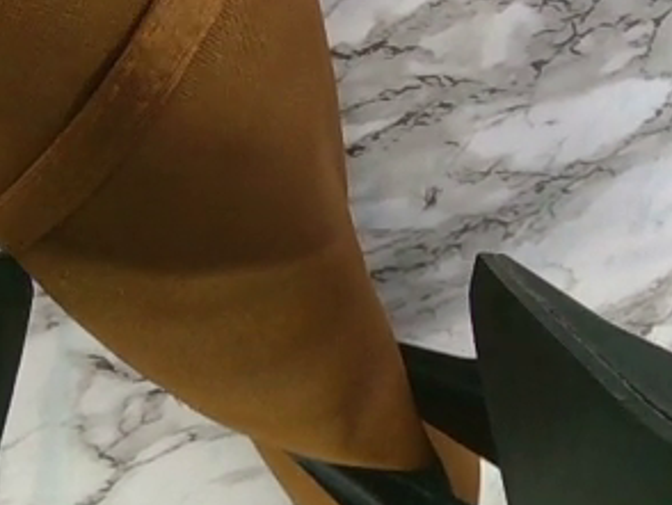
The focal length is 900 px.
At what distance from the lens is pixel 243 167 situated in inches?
5.18

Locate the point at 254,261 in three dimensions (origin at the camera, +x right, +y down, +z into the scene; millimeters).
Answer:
(-13, 1, 144)

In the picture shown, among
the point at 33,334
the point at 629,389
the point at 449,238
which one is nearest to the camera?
the point at 629,389

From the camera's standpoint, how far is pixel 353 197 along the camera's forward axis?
0.22m

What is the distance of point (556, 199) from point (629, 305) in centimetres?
8.5

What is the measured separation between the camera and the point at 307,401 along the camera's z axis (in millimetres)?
171

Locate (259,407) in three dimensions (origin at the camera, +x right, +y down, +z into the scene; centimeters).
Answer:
(-1.4, 2.8, 16.8)

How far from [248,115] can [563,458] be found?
0.202 ft

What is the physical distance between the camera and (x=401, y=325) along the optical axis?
0.26m

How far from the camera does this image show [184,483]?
0.834ft

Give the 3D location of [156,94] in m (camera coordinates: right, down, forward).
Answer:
(-0.024, -0.021, 0.117)

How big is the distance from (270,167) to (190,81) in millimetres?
21

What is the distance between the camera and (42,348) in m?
0.20

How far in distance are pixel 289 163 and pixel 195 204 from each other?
16 millimetres

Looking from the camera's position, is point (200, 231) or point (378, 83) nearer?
point (200, 231)

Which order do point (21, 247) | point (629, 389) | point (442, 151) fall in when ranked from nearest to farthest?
point (629, 389)
point (21, 247)
point (442, 151)

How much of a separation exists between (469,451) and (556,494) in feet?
0.40

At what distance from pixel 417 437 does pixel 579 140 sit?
4.02 inches

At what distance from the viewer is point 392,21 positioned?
191 millimetres

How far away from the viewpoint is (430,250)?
0.25 meters

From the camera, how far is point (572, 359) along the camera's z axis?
0.10 m

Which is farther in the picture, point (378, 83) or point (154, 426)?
point (154, 426)

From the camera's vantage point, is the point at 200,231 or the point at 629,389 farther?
the point at 200,231
